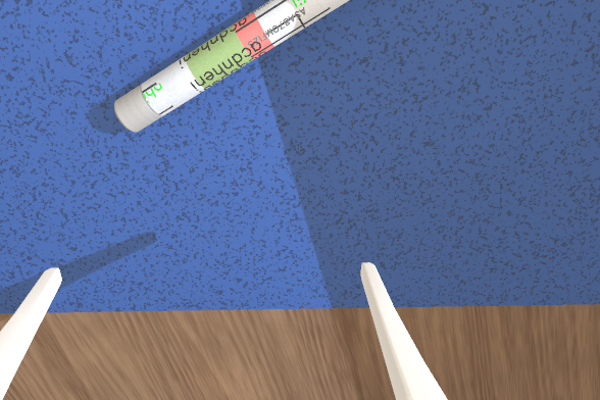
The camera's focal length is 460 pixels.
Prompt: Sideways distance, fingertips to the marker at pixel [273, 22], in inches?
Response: Right 0.7 in.

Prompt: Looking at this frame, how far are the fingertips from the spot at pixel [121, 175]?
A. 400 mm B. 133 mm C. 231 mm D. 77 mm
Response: D.

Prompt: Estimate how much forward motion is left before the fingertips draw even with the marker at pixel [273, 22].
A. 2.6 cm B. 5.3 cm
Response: B.

